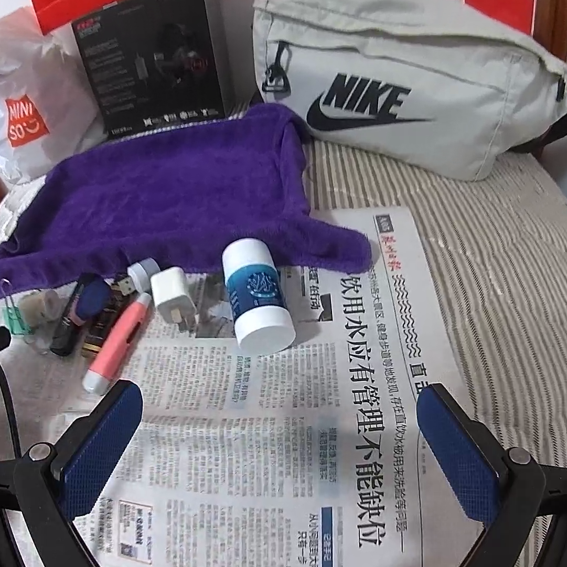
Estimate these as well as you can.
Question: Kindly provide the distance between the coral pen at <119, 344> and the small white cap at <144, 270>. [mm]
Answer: 60 mm

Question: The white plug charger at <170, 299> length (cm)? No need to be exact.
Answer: 5 cm

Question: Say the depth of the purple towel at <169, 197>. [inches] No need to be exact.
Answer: 12 in

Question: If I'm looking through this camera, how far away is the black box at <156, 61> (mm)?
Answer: 351 mm

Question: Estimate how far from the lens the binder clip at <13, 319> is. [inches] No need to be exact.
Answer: 9 in

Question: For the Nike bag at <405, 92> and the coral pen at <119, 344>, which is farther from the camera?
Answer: The Nike bag

